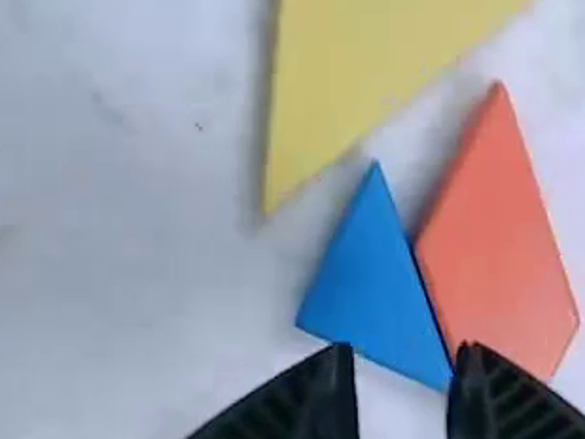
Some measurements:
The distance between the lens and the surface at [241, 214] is 16.0 cm.
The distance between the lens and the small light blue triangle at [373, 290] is 15.2 cm.
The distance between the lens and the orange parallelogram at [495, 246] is 14.7 cm.
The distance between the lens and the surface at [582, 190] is 15.0 cm.
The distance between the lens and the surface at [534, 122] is 15.0 cm.
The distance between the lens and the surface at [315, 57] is 14.8 cm.
